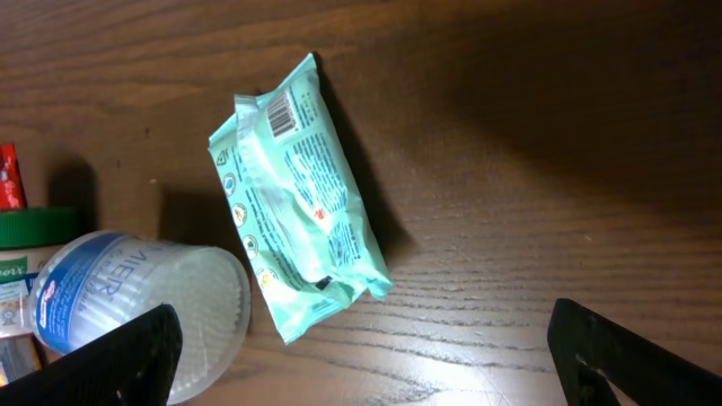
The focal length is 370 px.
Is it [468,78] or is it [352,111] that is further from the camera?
[352,111]

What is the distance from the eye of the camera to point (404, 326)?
0.191 m

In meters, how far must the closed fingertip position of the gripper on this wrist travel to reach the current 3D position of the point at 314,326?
0.125

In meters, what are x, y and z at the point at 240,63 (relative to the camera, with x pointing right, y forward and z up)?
(-0.071, 0.221, 0.084)

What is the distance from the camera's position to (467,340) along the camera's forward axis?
180mm

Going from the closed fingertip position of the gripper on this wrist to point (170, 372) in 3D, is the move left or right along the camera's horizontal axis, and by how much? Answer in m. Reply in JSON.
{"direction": "left", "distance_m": 0.047}

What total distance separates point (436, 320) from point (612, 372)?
116 mm

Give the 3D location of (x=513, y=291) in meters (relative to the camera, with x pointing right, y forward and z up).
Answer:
(0.073, 0.171, -0.042)

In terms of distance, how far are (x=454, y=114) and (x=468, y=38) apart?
0.036 metres

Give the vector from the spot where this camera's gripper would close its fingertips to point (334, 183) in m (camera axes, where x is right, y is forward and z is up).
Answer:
(-0.011, 0.080, 0.043)

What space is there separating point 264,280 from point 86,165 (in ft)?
0.657

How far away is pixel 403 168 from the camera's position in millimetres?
187

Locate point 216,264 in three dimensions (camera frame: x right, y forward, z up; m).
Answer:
(-0.078, 0.202, -0.035)

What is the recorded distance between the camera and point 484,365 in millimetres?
177

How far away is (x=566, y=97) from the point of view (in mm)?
158

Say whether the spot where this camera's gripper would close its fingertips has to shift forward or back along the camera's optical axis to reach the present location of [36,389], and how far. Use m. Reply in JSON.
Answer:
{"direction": "back", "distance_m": 0.037}

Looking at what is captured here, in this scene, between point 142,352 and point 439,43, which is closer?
point 142,352

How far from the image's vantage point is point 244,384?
0.234m

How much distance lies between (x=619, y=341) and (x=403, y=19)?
16.6 cm

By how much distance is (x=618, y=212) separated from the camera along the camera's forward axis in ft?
0.503

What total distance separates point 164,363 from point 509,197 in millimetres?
148

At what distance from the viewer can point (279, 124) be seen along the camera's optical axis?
7.41 inches

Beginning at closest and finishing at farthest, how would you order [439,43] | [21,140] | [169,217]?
[439,43]
[169,217]
[21,140]

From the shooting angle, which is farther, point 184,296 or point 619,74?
point 184,296

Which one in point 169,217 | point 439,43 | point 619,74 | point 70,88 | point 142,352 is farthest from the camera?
point 70,88

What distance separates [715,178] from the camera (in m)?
0.141

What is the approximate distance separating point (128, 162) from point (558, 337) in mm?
283
